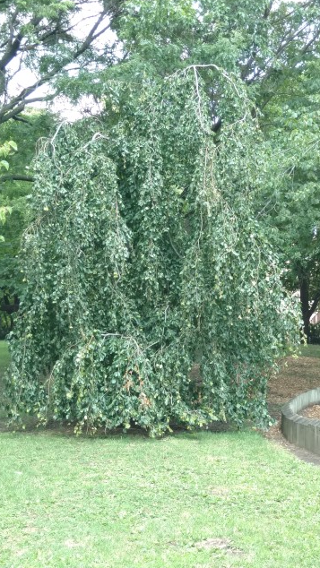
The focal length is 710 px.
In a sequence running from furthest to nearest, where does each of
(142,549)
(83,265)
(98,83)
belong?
(98,83), (83,265), (142,549)

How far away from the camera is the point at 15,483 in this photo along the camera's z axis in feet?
22.6

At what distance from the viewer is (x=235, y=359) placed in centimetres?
982

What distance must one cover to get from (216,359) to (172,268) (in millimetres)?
1438

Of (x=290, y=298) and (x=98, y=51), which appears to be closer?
(x=290, y=298)

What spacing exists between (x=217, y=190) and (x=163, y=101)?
1749 millimetres

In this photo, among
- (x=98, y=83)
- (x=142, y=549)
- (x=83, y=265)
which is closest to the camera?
(x=142, y=549)

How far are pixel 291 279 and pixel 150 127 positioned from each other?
9694 millimetres

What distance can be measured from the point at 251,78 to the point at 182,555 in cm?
1042

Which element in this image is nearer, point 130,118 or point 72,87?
point 130,118

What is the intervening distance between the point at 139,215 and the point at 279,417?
4.37m

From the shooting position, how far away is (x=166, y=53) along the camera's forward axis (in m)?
11.6

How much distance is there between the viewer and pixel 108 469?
7.49m

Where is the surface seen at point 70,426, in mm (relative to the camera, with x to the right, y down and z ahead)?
(-1320, 2092, 10497)

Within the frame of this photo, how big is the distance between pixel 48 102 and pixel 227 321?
20.8 feet

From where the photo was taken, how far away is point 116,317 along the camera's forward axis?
31.1ft

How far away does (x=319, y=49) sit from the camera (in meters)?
13.3

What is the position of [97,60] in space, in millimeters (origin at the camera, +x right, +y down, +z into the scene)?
(-1229, -4379, 13783)

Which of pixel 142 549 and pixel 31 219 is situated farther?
pixel 31 219

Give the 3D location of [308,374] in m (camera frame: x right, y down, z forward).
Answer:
(3.61, 2.18, 17.18)

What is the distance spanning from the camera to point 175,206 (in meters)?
9.69

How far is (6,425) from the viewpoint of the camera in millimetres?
10423

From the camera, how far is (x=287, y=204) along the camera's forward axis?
37.5ft
